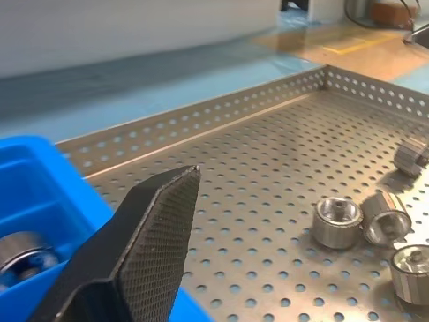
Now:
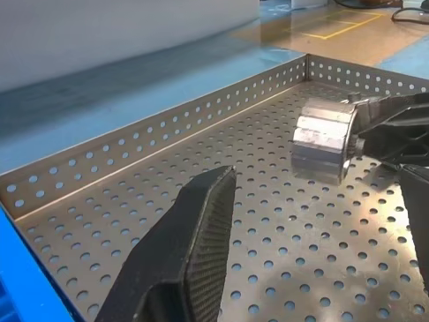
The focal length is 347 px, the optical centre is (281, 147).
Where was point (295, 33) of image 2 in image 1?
[310, 45]
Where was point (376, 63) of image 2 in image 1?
[389, 79]
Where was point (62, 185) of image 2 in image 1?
[101, 159]
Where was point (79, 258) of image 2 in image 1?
hidden
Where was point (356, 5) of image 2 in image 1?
[369, 25]
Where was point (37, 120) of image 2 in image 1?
[71, 101]
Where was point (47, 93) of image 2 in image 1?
[78, 77]
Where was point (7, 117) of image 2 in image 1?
[43, 96]
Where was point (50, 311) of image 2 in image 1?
hidden
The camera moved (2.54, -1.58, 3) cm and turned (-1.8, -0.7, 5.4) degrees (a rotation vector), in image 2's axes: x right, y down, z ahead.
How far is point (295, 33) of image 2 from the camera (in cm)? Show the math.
Match in image 1: (310, 45)
Lens distortion: small
Without the rotation = (310, 45) rotated by (1.8, 0.7, -5.4) degrees = (304, 30)
Parallax in x = 304 - 295 = 9 px, too small to triangulate
Depth by eye ≈ 76.4 cm
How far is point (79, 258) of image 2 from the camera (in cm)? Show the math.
Match in image 1: hidden, so can't triangulate
Depth by eye ≈ 23.4 cm
